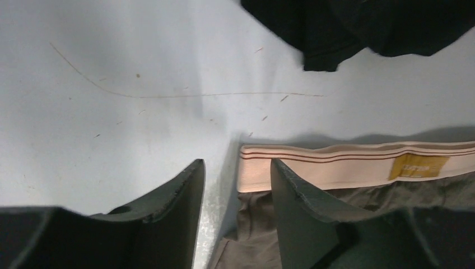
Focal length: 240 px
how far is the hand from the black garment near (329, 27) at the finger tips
About 0.095 m.
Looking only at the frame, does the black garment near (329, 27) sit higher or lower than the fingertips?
Higher.
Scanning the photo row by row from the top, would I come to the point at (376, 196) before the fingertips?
No.
